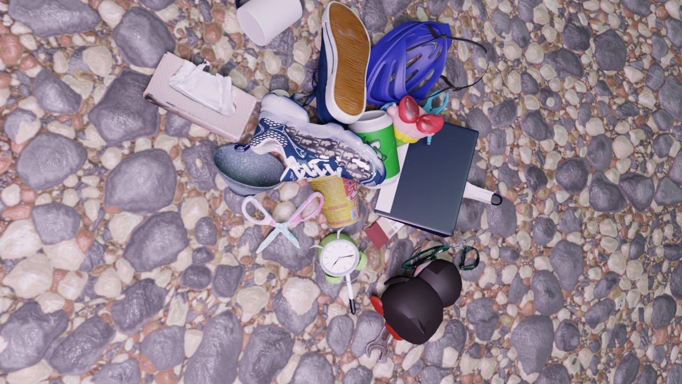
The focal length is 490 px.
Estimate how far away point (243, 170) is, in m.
0.868
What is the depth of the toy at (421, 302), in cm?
100.2
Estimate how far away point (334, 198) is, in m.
0.919
